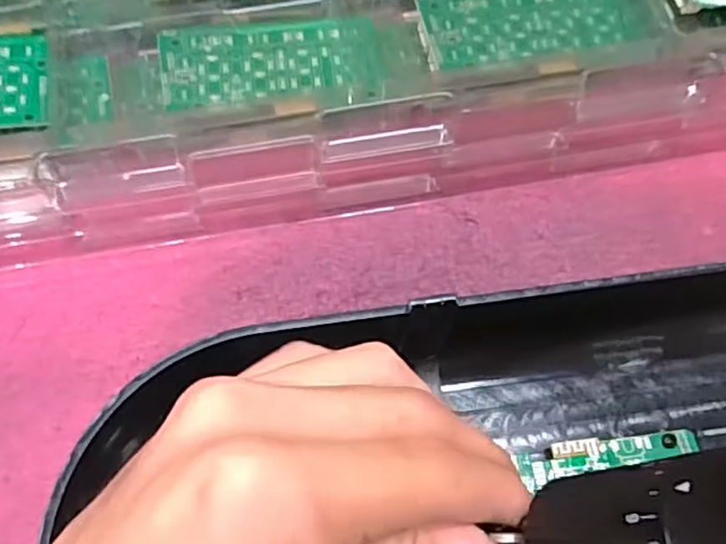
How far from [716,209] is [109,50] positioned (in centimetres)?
26.6

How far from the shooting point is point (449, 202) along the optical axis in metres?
0.283

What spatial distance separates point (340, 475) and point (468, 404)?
12.6 centimetres

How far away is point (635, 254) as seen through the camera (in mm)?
275

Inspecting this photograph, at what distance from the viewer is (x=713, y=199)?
28.9 cm

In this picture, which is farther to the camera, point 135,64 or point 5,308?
point 135,64

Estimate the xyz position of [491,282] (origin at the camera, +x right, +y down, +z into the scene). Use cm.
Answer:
(5.1, 0.5, 26.9)

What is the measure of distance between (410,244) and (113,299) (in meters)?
0.122

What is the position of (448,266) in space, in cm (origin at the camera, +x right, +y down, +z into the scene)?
(3.4, -0.2, 27.2)

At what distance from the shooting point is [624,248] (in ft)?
0.907

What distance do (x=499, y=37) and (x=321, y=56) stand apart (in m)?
0.076

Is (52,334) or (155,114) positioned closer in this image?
(52,334)

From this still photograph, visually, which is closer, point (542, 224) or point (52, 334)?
point (52, 334)

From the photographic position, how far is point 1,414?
0.232 meters

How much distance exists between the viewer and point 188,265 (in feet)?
0.855

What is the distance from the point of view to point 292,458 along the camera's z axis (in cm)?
11.8

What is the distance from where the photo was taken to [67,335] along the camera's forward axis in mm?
247

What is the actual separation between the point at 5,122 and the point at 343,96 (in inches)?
5.29

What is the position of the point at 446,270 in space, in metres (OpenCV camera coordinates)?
(0.033, 0.000, 0.271)

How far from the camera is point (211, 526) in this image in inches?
4.29

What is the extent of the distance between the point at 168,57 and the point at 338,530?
0.223 m
